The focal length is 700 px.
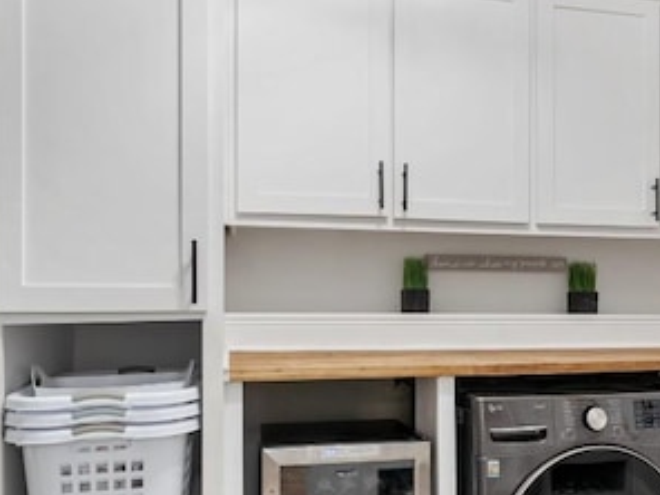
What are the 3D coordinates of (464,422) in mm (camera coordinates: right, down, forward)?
(374, 484, 1879)

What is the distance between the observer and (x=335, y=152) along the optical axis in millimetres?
2372

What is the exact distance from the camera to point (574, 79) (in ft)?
8.24

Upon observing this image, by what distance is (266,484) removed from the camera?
5.91 feet

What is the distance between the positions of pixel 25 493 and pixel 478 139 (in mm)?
1751

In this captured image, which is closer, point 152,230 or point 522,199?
point 152,230

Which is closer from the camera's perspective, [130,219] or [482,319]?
[130,219]

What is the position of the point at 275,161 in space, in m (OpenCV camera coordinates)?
(-0.17, -0.27, 2.34)

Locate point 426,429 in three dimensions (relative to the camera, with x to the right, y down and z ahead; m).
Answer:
(0.28, 0.52, 1.96)

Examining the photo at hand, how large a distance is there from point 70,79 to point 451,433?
1276mm

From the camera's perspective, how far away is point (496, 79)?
8.10ft

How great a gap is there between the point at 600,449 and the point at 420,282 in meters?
1.00

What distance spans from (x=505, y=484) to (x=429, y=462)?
21cm

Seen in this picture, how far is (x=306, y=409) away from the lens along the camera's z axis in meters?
2.51

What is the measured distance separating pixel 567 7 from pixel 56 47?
5.62 ft

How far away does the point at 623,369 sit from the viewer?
1992 millimetres

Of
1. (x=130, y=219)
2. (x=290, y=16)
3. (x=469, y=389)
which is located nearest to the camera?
(x=130, y=219)

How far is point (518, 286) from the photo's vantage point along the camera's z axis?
2770 millimetres

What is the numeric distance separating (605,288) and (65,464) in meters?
2.14

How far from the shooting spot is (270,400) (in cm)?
251

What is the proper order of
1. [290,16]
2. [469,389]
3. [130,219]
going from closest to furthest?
[130,219], [469,389], [290,16]

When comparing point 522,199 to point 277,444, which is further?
point 522,199

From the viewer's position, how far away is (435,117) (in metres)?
2.43
